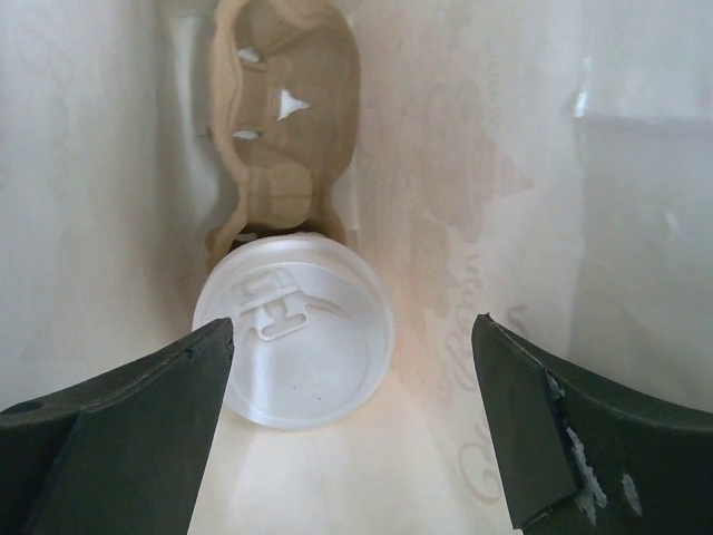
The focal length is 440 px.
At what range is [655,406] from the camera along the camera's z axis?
0.251ft

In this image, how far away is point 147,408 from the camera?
0.090 meters

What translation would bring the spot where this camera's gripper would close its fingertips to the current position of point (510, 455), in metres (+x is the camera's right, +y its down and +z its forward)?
(0.041, 0.028, -0.036)

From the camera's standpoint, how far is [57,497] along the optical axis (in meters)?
0.064

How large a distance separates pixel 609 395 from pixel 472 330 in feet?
0.225

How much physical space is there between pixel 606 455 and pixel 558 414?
0.017m

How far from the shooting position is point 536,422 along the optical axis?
9.7 centimetres

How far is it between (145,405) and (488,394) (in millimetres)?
94

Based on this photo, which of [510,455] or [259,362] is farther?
[259,362]

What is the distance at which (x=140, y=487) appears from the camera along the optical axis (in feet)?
0.286

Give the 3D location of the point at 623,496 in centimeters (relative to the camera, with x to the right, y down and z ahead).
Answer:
(4.1, 3.4, 6.6)

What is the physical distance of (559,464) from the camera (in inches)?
3.37

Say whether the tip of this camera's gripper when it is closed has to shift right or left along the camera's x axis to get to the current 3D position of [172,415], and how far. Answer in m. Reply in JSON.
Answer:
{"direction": "left", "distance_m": 0.042}

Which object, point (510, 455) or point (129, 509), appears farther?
point (510, 455)

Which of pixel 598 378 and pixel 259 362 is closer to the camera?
pixel 598 378

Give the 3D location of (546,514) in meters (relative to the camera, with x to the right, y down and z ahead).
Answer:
(0.040, 0.052, 0.092)

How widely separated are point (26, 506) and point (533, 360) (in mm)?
99

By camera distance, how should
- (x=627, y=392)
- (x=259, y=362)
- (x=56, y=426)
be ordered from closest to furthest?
(x=56, y=426) < (x=627, y=392) < (x=259, y=362)

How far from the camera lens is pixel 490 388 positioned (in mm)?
130

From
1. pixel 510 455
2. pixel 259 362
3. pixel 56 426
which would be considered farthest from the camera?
pixel 259 362

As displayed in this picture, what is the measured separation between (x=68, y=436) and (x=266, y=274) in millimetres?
92

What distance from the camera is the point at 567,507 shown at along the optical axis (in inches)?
3.27

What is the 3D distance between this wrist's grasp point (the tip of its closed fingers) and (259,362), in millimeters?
42

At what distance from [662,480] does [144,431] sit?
0.294 feet

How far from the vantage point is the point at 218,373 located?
0.135 metres

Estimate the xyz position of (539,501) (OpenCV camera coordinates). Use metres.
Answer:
(0.040, 0.050, 0.095)
